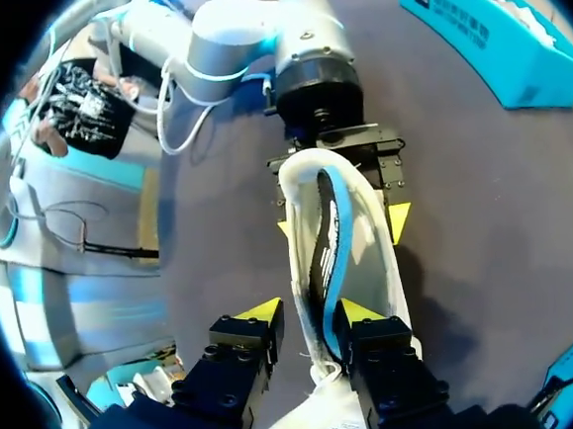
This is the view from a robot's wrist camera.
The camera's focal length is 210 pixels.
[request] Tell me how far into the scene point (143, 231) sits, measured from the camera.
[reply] ~185.8 cm.
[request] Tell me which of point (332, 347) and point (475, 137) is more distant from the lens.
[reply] Point (475, 137).
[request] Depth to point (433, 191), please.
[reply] ~18.0 cm.
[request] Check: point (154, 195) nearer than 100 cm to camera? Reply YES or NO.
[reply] NO.
